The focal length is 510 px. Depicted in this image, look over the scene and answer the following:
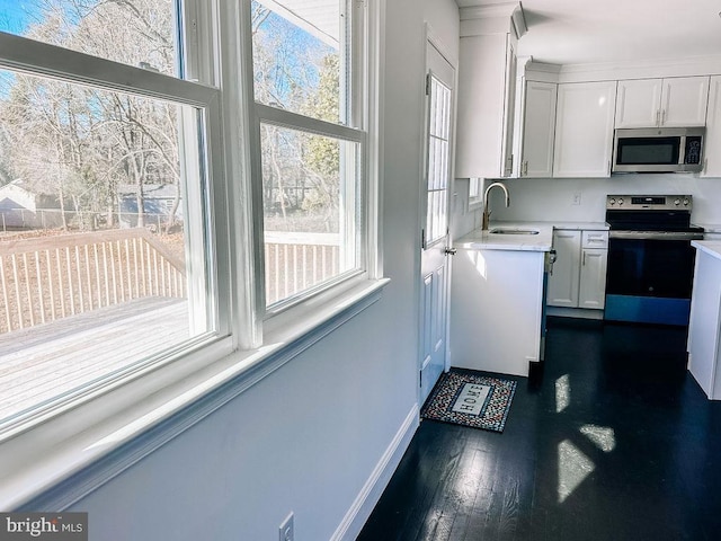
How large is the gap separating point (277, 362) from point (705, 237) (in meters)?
4.32

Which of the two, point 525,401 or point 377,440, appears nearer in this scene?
point 377,440

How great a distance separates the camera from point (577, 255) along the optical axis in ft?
15.0

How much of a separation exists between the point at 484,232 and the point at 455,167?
77 centimetres

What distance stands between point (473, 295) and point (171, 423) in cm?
267

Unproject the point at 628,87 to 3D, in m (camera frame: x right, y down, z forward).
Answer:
(2.35, -1.61, 4.48)

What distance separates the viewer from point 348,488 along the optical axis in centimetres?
179

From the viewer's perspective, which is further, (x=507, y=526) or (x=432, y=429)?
(x=432, y=429)

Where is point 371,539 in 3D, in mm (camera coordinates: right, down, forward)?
(39, 973, 1847)

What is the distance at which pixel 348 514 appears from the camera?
1.79 m

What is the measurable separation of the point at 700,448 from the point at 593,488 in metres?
0.73

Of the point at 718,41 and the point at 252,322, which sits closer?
the point at 252,322

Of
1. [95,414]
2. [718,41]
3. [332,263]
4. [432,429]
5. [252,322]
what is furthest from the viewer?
[718,41]

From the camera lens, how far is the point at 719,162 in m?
4.34

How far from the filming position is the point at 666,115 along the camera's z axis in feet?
14.5

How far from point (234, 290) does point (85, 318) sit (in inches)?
13.4

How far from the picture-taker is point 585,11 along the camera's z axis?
3.11 metres

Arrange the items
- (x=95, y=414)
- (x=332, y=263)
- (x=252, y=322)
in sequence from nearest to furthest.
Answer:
(x=95, y=414), (x=252, y=322), (x=332, y=263)

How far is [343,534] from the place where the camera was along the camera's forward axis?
173 centimetres

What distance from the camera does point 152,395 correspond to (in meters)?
0.91

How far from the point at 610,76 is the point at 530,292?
2.54 meters

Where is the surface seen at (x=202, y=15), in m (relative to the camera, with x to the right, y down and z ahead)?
(-0.31, -0.50, 1.00)

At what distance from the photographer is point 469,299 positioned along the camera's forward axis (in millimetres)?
3338
